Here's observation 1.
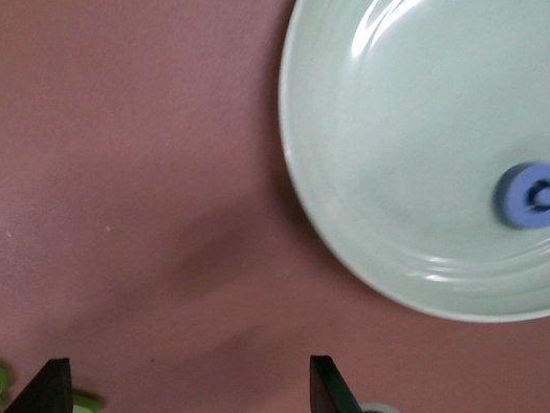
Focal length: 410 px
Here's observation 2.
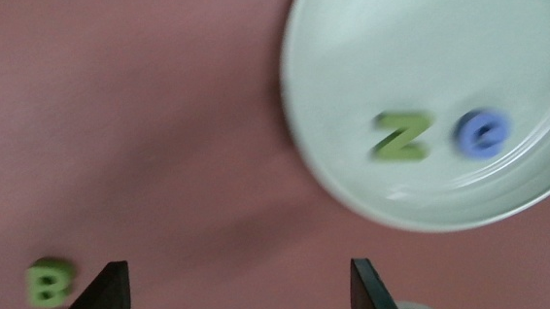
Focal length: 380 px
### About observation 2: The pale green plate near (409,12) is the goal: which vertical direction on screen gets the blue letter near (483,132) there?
Up

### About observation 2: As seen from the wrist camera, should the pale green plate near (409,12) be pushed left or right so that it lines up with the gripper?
Left

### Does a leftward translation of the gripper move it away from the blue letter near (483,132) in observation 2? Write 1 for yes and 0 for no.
1

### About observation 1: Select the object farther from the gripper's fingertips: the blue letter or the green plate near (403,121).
The blue letter

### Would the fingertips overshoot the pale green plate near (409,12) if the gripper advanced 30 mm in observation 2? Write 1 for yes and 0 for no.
0

